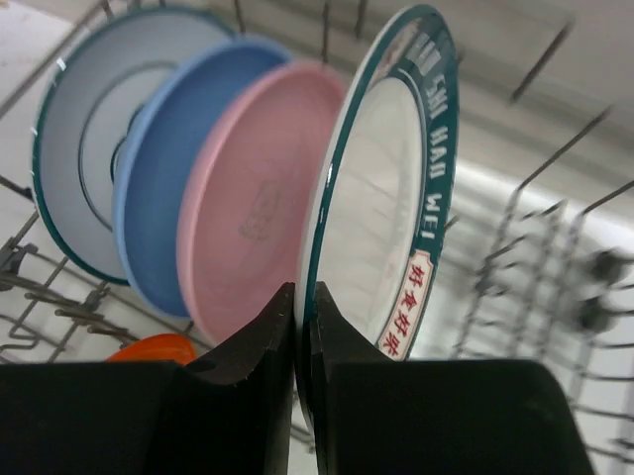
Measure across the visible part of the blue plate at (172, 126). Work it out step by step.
Real span ≈ 14.5 cm
Opposite edges: (131, 286), (228, 44)
Span in the image = √((228 - 131)² + (286 - 44)²) = 261 px
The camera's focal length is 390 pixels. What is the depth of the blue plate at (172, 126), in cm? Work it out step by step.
Distance = focal length · real span / span in the image = 390 · 14.5 / 261 = 21.7 cm
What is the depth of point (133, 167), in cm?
19.0
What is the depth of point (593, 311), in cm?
35.3
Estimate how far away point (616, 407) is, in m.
0.35
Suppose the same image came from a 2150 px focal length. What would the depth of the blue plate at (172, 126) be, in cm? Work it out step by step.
Distance = focal length · real span / span in the image = 2150 · 14.5 / 261 = 119.4 cm
